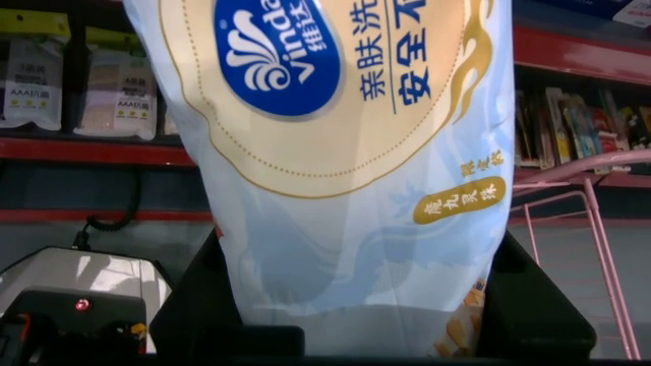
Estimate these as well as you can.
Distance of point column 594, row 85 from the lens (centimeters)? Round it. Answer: 100 centimeters or so.
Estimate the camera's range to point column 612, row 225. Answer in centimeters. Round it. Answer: It's 143 centimeters away.
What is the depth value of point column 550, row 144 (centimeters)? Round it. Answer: Close to 88 centimeters.
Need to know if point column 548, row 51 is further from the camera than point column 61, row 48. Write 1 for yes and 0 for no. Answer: 0
